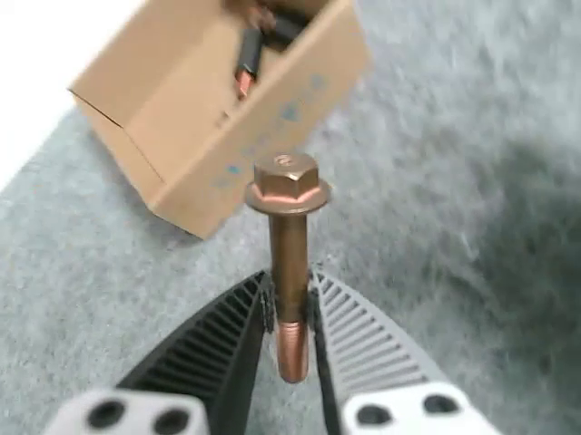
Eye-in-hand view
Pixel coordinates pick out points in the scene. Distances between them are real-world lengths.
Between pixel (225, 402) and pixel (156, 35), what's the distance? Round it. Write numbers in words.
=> thirty centimetres
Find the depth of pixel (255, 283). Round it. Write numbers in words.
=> thirteen centimetres
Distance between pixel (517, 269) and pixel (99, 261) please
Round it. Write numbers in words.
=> twenty-six centimetres
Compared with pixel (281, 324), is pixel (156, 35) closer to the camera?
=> no
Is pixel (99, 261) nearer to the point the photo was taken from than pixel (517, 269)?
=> no
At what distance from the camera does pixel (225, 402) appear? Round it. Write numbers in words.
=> eight centimetres
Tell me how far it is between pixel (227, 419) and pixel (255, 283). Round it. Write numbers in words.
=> five centimetres
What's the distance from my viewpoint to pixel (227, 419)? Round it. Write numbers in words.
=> eight centimetres
